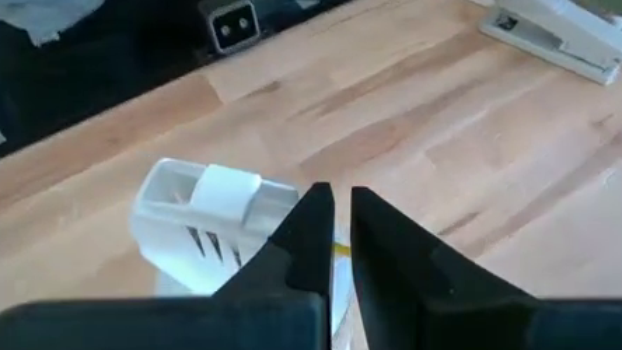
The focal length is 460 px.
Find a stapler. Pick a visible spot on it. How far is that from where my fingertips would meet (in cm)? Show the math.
Where the fingertips would meet: pixel (351, 208), depth ≈ 10.9 cm
Stapler: pixel (558, 31), depth ≈ 38.7 cm
Forward = object depth - fingertip depth = 38.7 - 10.9 = 27.8 cm
Right of the fingertips ≈ 20.4 cm
Down from the fingertips ≈ -10.4 cm
Straight-line distance = √(forward² + right² + down²) = √(27.8² + 20.4² + (-10.4)²) = 36.0 cm
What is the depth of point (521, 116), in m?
0.38
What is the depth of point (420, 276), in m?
0.06
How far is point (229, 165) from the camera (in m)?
0.37
